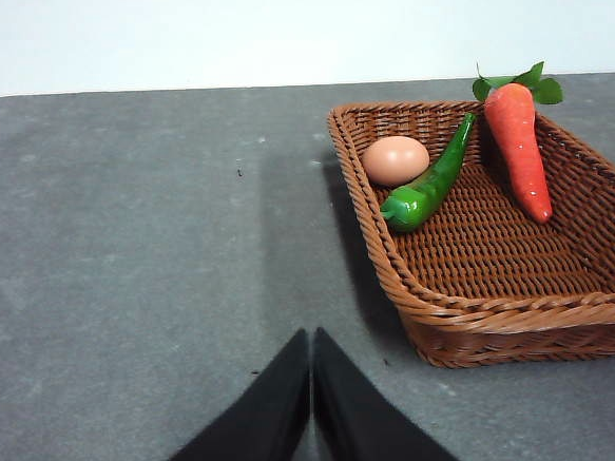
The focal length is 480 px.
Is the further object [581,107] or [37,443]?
[581,107]

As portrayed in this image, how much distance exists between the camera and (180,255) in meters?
0.363

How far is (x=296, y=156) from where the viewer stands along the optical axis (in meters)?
0.511

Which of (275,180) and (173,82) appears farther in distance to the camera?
(173,82)

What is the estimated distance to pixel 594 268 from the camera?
12.91 inches

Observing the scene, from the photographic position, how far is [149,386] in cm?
26.2

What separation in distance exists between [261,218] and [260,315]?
0.119m

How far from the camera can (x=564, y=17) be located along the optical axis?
74.0cm

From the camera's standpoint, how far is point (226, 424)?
0.258 ft

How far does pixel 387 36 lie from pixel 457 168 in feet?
1.271

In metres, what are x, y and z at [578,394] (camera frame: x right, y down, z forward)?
(0.146, 0.088, 0.259)

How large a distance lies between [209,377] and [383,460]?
0.215 meters

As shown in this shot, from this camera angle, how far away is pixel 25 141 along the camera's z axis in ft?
1.771

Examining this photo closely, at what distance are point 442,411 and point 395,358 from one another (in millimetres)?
40

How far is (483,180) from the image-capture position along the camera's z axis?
1.438 ft

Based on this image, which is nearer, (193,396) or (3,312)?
(193,396)

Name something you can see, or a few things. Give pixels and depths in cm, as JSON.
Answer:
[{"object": "basket", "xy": [494, 310], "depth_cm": 21.5}, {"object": "pepper", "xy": [430, 178], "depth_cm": 37.8}]

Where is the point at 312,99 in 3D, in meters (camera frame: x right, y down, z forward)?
(0.007, -0.185, 0.674)
